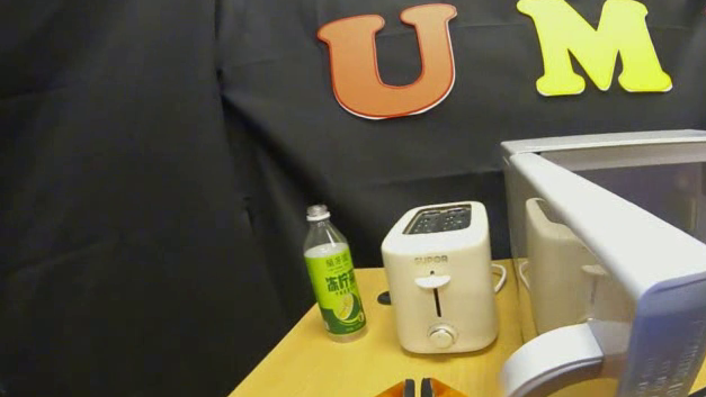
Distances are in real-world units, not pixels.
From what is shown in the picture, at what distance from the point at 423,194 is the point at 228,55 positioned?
588mm

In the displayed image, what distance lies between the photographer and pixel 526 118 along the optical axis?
668 millimetres

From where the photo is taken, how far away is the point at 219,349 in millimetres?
684

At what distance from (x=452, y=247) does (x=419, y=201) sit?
0.383m

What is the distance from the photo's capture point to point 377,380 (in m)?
0.358

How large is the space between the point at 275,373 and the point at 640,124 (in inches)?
34.69

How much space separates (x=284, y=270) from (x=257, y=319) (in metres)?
0.148

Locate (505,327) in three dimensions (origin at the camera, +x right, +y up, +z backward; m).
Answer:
(0.190, -0.189, -0.402)

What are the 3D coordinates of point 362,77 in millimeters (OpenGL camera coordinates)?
(10, 292, -725)

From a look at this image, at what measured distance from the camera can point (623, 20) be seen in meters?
0.563

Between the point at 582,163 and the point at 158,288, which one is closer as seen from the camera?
the point at 582,163

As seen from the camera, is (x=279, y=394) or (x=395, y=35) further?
(x=395, y=35)

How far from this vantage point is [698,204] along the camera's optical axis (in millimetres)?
342

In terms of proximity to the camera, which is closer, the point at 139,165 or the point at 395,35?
the point at 139,165

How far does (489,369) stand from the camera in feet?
1.088

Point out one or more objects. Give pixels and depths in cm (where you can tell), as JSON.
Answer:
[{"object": "pale toaster", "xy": [439, 276], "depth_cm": 35.2}, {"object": "curved door handle", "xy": [551, 367]}, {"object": "bottle", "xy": [333, 276], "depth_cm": 43.6}]

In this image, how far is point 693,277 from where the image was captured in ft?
0.166

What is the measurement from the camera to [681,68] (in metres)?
0.529
